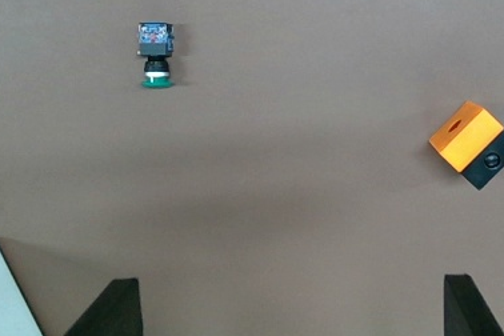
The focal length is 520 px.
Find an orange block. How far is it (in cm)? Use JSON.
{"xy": [467, 134], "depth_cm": 58.5}
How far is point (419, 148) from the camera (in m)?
0.661
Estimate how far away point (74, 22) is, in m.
0.650
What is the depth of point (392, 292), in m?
0.685
